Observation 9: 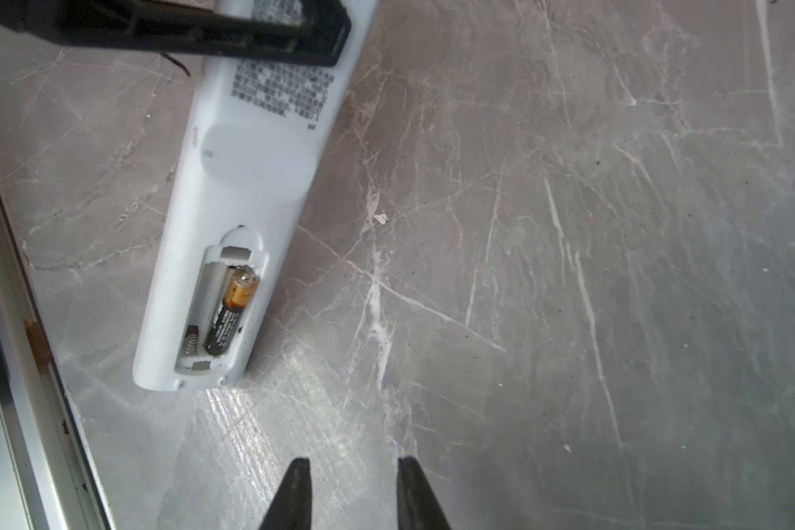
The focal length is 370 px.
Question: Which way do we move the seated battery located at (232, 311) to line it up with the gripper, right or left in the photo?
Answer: right

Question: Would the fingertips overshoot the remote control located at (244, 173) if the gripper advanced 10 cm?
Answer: yes

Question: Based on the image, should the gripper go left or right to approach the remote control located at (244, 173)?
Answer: left

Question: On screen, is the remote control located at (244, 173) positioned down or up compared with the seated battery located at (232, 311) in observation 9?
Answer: up

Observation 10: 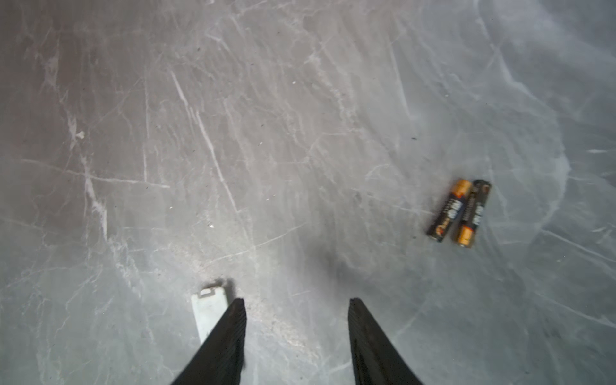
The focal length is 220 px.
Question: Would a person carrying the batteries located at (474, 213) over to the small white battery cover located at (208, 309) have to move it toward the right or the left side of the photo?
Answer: left

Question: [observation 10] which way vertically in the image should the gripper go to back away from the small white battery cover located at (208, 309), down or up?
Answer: up

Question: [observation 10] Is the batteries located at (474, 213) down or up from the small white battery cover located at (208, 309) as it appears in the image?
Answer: up

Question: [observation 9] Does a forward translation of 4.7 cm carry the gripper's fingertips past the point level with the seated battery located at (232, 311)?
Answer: no

